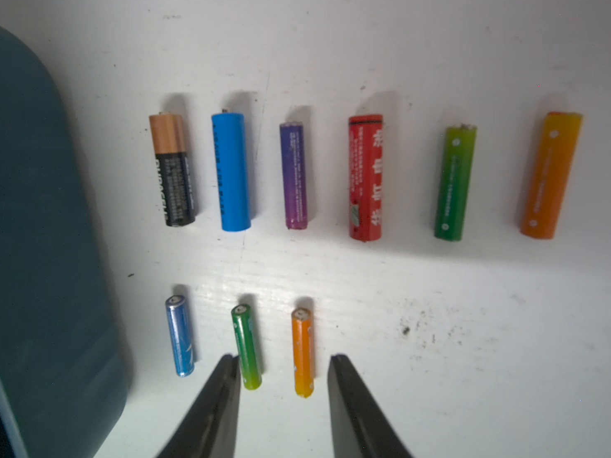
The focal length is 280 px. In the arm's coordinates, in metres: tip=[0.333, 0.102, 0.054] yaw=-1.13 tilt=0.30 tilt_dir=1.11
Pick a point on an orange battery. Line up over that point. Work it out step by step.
Orange battery: pixel (563, 124)
Going straight down, the gripper lands at: (296, 296)
Offset right in the picture ~ 0.094 m
Offset up in the picture ~ 0.076 m
Picture right, in the arm's axes = (cos(yaw), sin(yaw)) = (cos(-1.13), sin(-1.13)) = (0.427, -0.904)
Picture up, in the arm's axes = (-sin(yaw), cos(yaw)) = (0.904, 0.427)
Move = offset right * picture right + offset up * picture up = 0.094 * (0.427, -0.904) + 0.076 * (0.904, 0.427) = (0.109, -0.053) m
New position = tip + move = (0.333, 0.102) + (0.109, -0.053) = (0.442, 0.049) m
Distance to move = sqrt(0.109**2 + (-0.053)**2) = 0.121 m
Lined up before the move (within 0.02 m)? 0.121 >= 0.02, so no
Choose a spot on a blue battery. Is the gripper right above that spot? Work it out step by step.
Blue battery: pixel (228, 122)
Going straight down, the gripper lands at: (296, 296)
Offset right in the picture ~ -0.029 m
Offset up in the picture ~ 0.078 m
Picture right, in the arm's axes = (cos(yaw), sin(yaw)) = (cos(-1.13), sin(-1.13)) = (0.427, -0.904)
Picture up, in the arm's axes = (-sin(yaw), cos(yaw)) = (0.904, 0.427)
Move = offset right * picture right + offset up * picture up = -0.029 * (0.427, -0.904) + 0.078 * (0.904, 0.427) = (0.058, 0.060) m
New position = tip + move = (0.333, 0.102) + (0.058, 0.060) = (0.391, 0.162) m
Distance to move = sqrt(0.058**2 + 0.060**2) = 0.083 m
Lined up (within 0.02 m)? 0.083 >= 0.02, so no
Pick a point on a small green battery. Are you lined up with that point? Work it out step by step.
Small green battery: pixel (460, 136)
Going straight down, the gripper lands at: (296, 296)
Offset right in the picture ~ 0.062 m
Offset up in the picture ~ 0.073 m
Picture right, in the arm's axes = (cos(yaw), sin(yaw)) = (cos(-1.13), sin(-1.13)) = (0.427, -0.904)
Picture up, in the arm's axes = (-sin(yaw), cos(yaw)) = (0.904, 0.427)
Move = offset right * picture right + offset up * picture up = 0.062 * (0.427, -0.904) + 0.073 * (0.904, 0.427) = (0.092, -0.025) m
New position = tip + move = (0.333, 0.102) + (0.092, -0.025) = (0.425, 0.077) m
Distance to move = sqrt(0.092**2 + (-0.025)**2) = 0.095 m
Lined up (within 0.02 m)? 0.095 >= 0.02, so no
